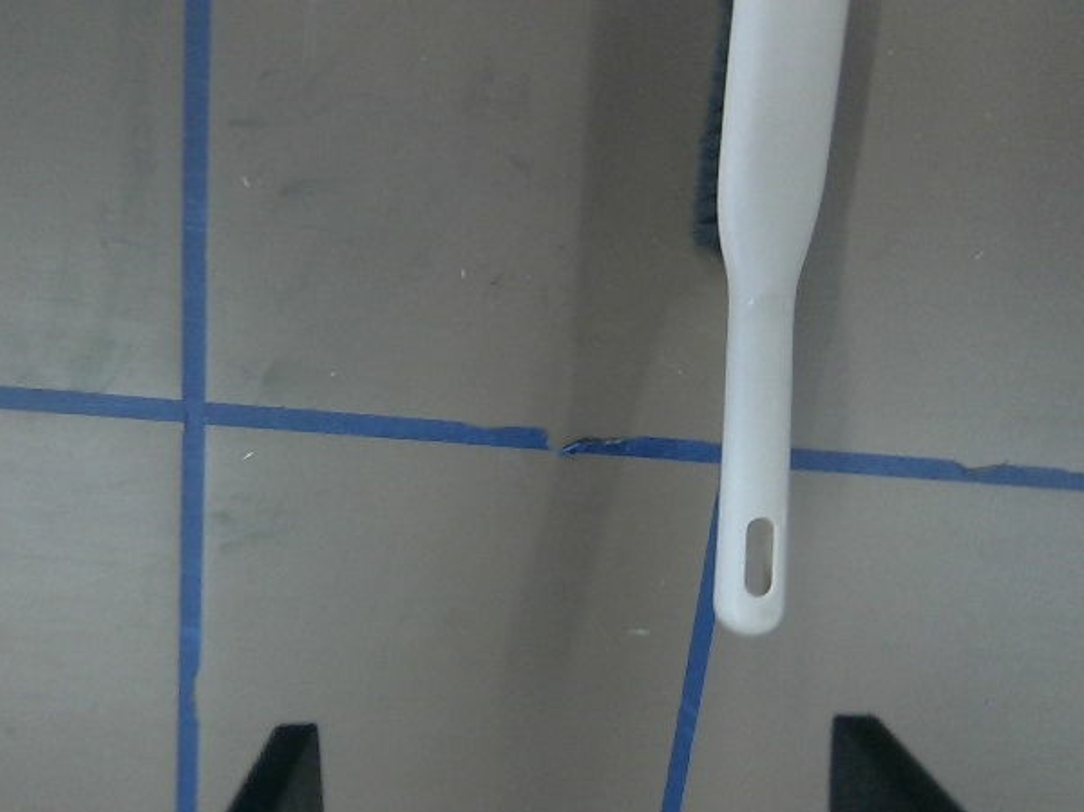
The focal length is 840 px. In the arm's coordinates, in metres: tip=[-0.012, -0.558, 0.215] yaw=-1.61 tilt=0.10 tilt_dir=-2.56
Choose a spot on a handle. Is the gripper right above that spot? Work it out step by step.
Handle: at (755, 425)
Going straight down, the gripper lands at: (510, 476)
Error right in the picture ≈ 0.087 m
Error up in the picture ≈ 0.032 m
Picture right, in the arm's axes = (cos(yaw), sin(yaw)) = (cos(-1.61), sin(-1.61)) = (-0.039, -0.999)
Picture up, in the arm's axes = (-sin(yaw), cos(yaw)) = (0.999, -0.039)
Move = error right × picture right + error up × picture up = 0.087 × (-0.039, -0.999) + 0.032 × (0.999, -0.039) = (0.029, -0.088) m
Goal = tip + move = (-0.012, -0.558) + (0.029, -0.088) = (0.017, -0.646) m
Distance to move = √(0.029² + (-0.088)²) = 0.093 m
Lined up (within 0.02 m)? 0.093 ≥ 0.02, so no
